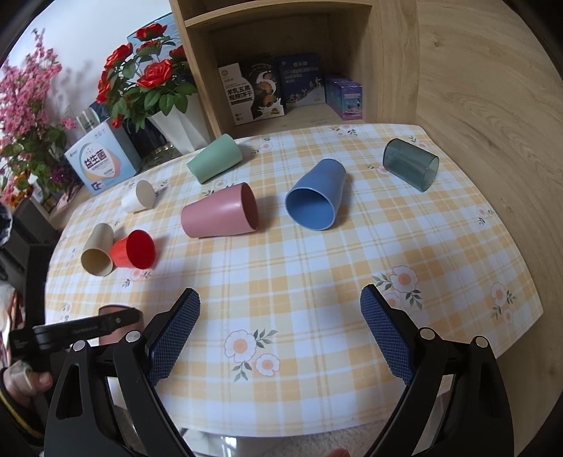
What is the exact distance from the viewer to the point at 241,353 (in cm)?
21.8

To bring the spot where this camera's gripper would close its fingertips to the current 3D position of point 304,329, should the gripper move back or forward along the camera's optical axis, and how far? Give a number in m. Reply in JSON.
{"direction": "forward", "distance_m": 0.096}

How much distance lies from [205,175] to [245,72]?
0.398 metres

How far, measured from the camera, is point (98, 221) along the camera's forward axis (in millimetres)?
456

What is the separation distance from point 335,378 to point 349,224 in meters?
0.207

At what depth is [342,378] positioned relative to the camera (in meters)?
0.182

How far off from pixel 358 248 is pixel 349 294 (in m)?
0.067

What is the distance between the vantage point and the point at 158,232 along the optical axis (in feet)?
1.211

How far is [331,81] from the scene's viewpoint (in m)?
0.557

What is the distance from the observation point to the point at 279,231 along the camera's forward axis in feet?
1.048

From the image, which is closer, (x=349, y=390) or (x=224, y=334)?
(x=349, y=390)

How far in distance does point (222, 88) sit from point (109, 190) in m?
0.498

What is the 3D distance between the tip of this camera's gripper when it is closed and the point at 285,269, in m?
0.150

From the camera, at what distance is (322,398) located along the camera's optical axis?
172 millimetres

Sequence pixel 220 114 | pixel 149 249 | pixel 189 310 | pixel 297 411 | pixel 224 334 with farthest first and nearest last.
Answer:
pixel 220 114
pixel 149 249
pixel 224 334
pixel 297 411
pixel 189 310

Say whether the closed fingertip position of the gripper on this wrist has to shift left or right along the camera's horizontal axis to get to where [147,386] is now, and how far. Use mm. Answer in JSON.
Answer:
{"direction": "left", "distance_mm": 43}

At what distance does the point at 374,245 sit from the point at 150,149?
2.745 feet

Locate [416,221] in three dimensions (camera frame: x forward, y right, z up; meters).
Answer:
(0.285, 0.213, 0.019)

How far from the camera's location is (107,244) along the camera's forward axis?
32.3 cm

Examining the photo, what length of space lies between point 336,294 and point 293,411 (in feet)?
0.472

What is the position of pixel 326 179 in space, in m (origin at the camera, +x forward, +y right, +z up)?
(0.277, 0.064, 0.072)

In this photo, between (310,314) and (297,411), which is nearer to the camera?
(297,411)

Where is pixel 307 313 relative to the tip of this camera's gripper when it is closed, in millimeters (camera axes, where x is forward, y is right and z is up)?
(107, 33, -55)

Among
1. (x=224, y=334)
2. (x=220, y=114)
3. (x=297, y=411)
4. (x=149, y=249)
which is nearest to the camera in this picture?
(x=297, y=411)

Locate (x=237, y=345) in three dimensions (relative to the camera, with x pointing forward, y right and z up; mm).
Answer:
(224, -47, -129)

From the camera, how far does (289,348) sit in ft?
0.701
